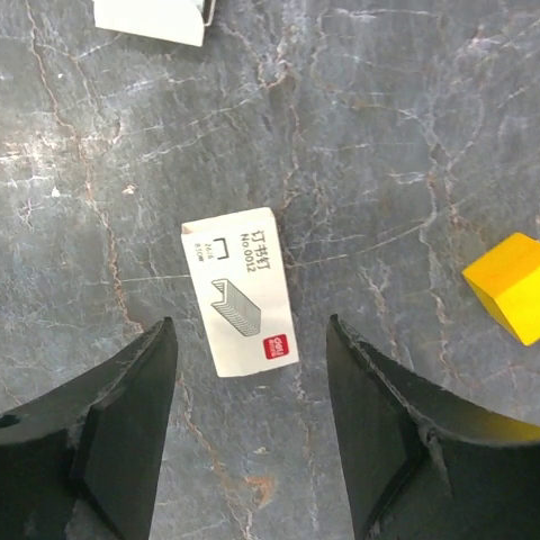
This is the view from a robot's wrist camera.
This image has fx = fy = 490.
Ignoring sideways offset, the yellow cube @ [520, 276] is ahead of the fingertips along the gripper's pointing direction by 0.02 meters.
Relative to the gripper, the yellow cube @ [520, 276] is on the right.
